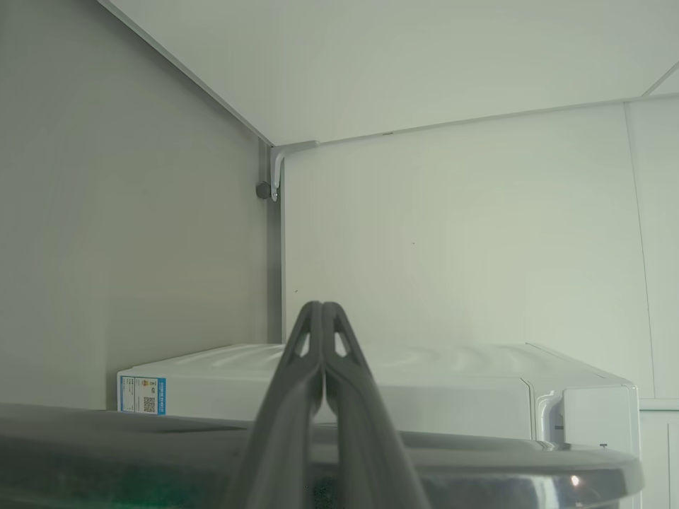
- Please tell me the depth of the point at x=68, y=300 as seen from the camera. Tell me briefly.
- The camera is separated from the point at x=68, y=300 by 0.535 meters.
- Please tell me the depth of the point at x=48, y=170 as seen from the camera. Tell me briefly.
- The camera is separated from the point at x=48, y=170 by 0.523 meters.
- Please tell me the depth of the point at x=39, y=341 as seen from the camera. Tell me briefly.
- The camera is separated from the point at x=39, y=341 by 0.485 meters.
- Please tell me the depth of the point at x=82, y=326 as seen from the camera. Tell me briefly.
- The camera is separated from the point at x=82, y=326 by 0.554 meters.
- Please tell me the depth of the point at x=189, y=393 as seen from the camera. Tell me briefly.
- The camera is separated from the point at x=189, y=393 by 0.564 meters.
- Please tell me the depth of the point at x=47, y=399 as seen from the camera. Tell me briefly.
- The camera is separated from the point at x=47, y=399 by 0.484 meters.
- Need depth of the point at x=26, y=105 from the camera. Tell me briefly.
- In this image, the depth of the point at x=26, y=105 is roughly 0.495 meters.
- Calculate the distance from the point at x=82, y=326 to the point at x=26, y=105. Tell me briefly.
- Measured in 3D, the distance from the point at x=82, y=326 to the point at x=26, y=105 is 0.365 meters.
